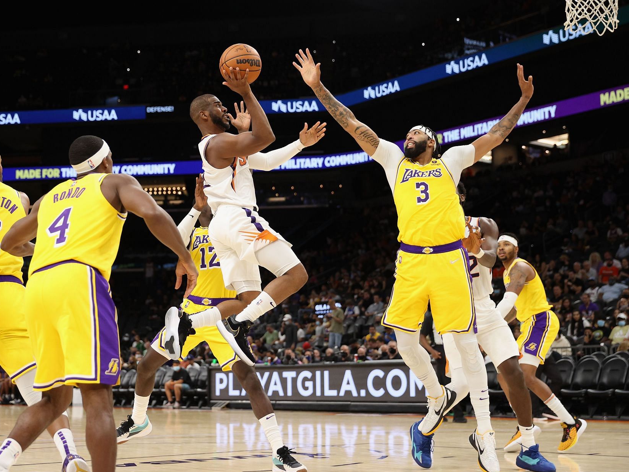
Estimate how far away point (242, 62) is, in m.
5.461
